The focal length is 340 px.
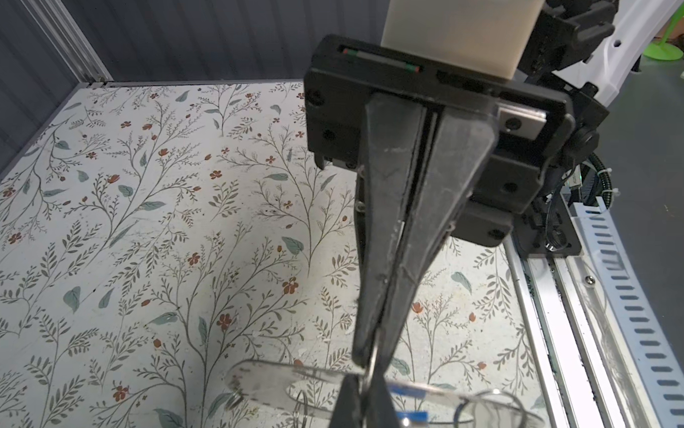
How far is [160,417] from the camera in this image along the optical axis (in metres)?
0.330

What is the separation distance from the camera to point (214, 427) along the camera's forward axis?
320mm

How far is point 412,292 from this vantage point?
99mm

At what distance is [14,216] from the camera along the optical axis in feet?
1.597

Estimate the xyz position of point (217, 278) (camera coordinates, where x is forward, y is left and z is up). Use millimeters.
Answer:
(404, 142, -69)

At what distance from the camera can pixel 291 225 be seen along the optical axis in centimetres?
43.6

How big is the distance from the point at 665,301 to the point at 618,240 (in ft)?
0.238

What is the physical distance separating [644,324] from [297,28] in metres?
0.634

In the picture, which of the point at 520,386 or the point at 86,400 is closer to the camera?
the point at 520,386

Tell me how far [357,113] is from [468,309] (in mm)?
290

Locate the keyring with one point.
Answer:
(277, 386)

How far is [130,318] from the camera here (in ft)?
1.270

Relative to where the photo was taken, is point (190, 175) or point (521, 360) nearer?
point (521, 360)

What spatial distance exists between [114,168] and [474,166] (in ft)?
1.860

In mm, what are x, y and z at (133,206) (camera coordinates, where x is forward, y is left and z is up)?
(478, 282, 11)

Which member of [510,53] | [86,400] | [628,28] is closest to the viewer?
[510,53]

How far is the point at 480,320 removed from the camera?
347 millimetres

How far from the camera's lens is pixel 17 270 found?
1.434 ft

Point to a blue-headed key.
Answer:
(406,389)
